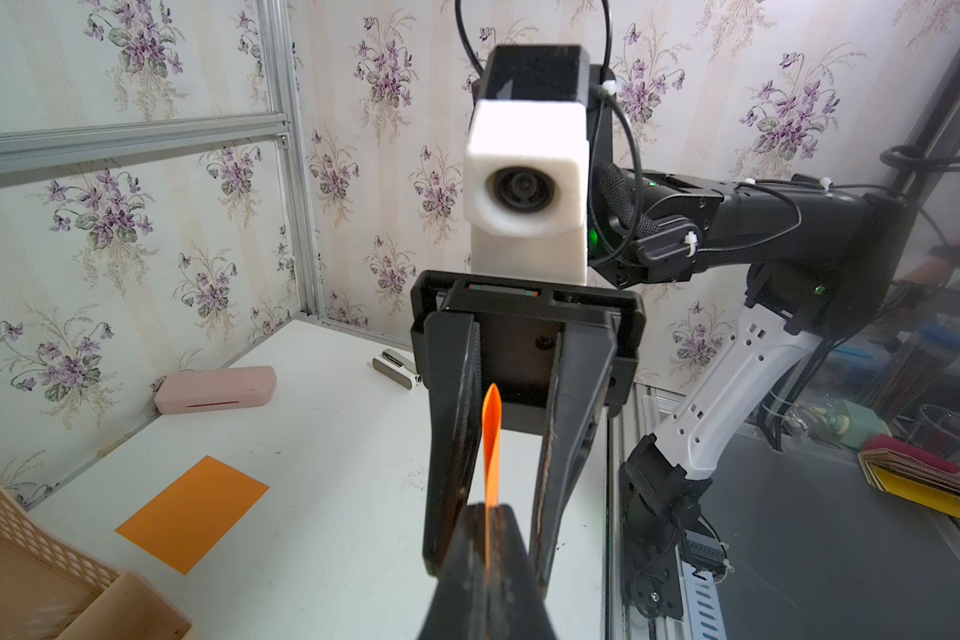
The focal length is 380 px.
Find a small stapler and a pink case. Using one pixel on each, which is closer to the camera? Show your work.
Small stapler: pixel (395, 368), depth ~ 73.5 cm
Pink case: pixel (216, 388), depth ~ 63.9 cm
Comparison: 63.9 < 73.5
Answer: pink case
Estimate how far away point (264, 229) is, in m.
0.790
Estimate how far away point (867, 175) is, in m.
0.567
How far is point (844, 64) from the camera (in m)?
0.527
